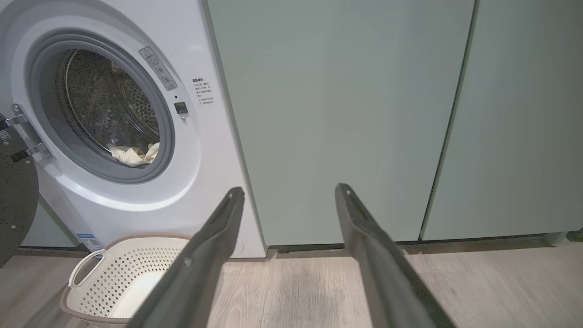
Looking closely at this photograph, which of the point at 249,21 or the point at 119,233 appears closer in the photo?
the point at 249,21

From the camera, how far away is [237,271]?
0.650 meters

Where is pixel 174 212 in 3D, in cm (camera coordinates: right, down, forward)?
(-29.3, 12.4, 56.9)

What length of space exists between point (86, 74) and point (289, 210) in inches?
22.44

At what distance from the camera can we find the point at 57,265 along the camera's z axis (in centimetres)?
75.8

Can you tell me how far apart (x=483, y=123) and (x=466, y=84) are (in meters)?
0.095

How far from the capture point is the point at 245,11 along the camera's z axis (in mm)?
336

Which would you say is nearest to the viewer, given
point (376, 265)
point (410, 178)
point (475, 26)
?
point (376, 265)

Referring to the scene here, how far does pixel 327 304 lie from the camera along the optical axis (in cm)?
54.9

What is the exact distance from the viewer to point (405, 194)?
0.512 metres

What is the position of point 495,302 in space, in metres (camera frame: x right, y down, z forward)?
(0.515, 0.342, 0.504)

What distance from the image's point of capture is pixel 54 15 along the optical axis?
1.156 feet

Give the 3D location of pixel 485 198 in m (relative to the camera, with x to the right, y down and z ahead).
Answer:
(0.477, 0.082, 0.507)

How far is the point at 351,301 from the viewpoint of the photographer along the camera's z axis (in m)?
0.549

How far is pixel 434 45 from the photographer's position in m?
0.351

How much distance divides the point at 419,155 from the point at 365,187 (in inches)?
5.20

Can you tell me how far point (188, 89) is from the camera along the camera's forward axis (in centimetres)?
40.1

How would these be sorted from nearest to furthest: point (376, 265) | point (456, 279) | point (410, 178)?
point (376, 265), point (410, 178), point (456, 279)

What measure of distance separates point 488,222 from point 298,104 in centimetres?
58.9

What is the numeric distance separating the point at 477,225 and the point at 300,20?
0.652 metres

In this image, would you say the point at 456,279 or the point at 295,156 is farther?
the point at 456,279

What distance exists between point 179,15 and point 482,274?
0.921m

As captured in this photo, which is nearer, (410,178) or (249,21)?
(249,21)
